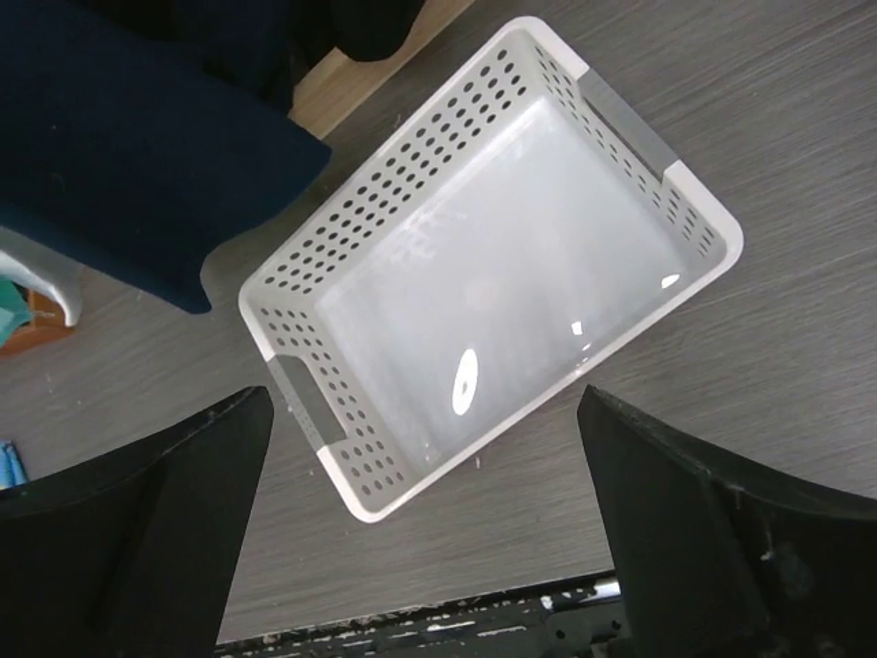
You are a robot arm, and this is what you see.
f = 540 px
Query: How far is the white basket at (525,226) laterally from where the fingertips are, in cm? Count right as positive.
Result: +7.5
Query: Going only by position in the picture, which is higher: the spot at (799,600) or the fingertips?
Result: the fingertips
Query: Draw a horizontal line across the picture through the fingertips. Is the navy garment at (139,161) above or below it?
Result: above
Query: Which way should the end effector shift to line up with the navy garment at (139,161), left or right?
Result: left
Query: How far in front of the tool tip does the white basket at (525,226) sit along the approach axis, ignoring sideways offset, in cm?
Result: 24.7
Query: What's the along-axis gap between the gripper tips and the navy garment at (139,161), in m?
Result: 0.131
